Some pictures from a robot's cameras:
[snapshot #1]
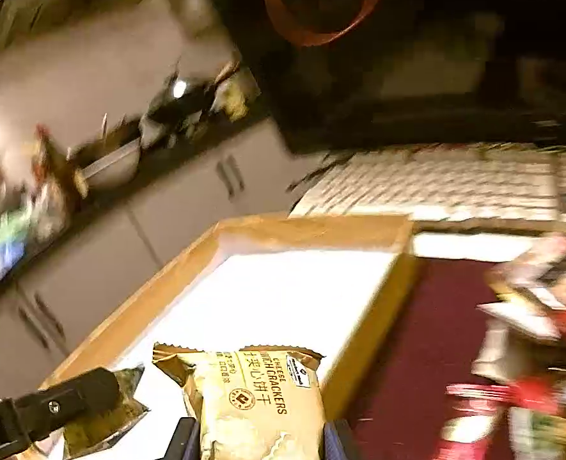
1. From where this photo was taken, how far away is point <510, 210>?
around 31.7cm
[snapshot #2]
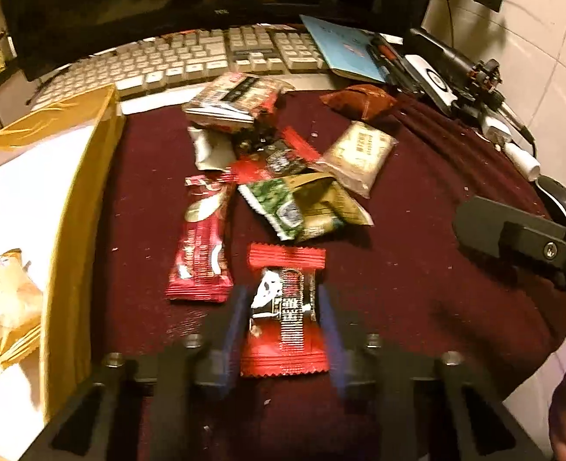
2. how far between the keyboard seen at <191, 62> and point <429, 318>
around 33.6cm
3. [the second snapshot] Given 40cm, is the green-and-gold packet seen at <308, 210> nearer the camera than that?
yep
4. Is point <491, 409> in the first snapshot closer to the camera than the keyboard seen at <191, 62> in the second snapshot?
yep
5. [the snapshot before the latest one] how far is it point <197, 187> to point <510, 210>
around 102.6cm
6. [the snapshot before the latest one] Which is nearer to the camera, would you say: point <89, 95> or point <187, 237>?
point <187, 237>
